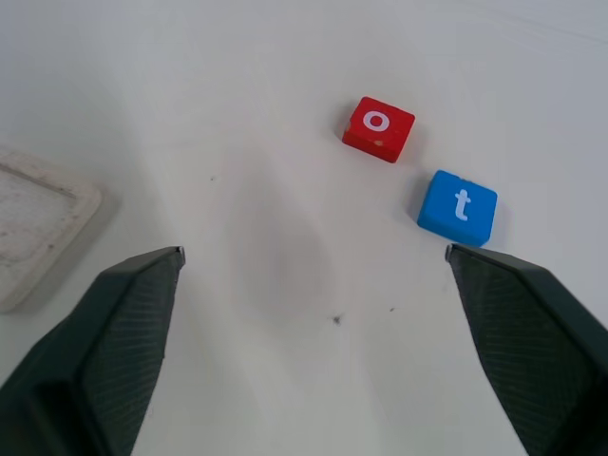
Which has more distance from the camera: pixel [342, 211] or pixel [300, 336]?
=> pixel [342, 211]
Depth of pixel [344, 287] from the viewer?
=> 17.1 cm
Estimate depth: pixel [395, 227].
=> 18.7 cm
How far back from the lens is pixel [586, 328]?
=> 6.1 cm
